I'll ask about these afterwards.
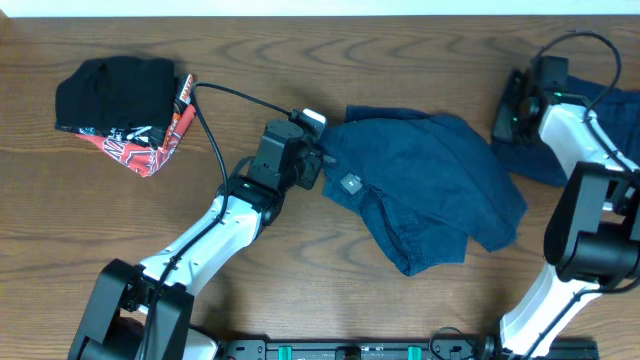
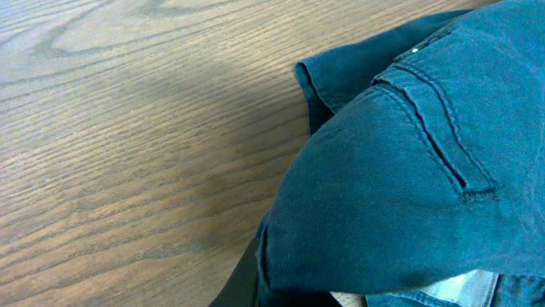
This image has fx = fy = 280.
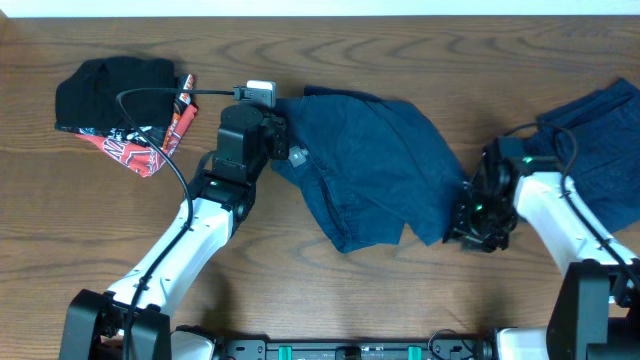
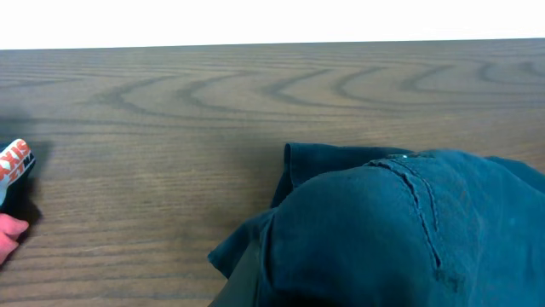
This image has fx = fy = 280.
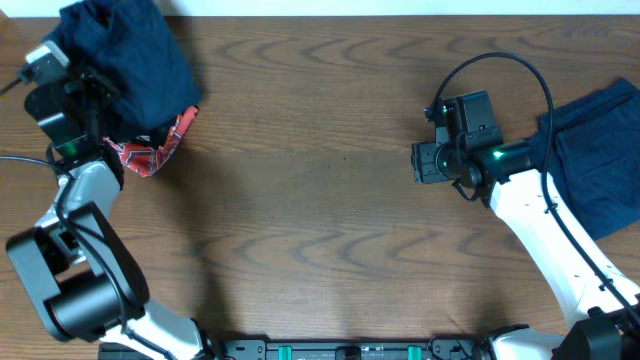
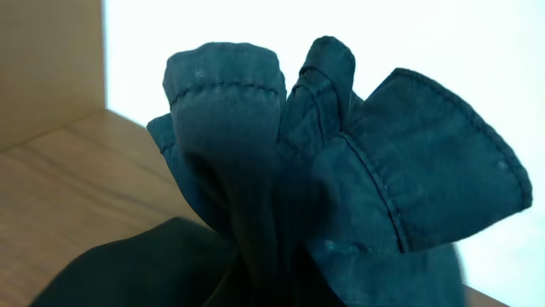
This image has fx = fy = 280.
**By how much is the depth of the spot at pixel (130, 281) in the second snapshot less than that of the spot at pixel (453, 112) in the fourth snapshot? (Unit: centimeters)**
18.6 centimeters

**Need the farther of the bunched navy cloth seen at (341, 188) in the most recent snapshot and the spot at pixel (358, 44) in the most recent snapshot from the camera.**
the spot at pixel (358, 44) in the most recent snapshot

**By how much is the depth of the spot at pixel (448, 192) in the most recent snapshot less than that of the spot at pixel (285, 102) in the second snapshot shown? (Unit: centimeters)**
12.8 centimeters

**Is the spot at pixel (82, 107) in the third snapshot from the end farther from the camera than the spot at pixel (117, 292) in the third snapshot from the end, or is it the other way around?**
the spot at pixel (82, 107) in the third snapshot from the end

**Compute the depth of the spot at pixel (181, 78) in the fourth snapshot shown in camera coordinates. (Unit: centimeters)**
36.2 centimeters

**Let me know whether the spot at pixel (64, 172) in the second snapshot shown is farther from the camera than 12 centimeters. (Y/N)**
Y

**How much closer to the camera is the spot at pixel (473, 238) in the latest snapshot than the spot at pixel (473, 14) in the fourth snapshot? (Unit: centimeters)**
7.2 centimeters

